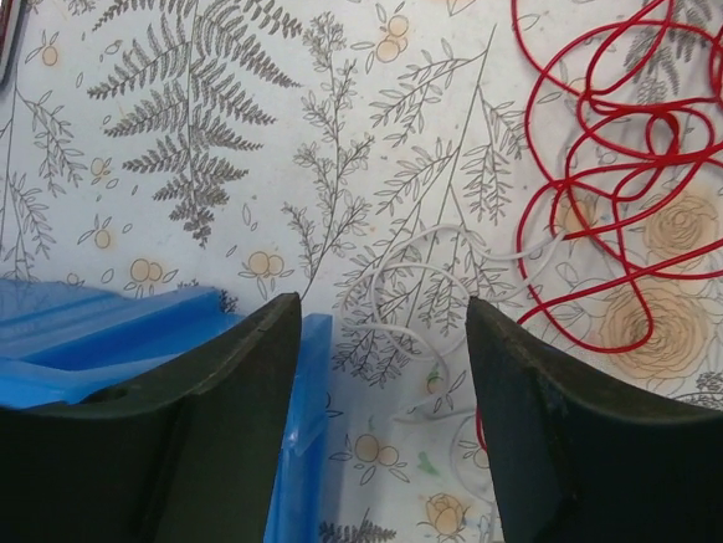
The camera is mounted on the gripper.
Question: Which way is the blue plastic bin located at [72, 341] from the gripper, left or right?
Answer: left

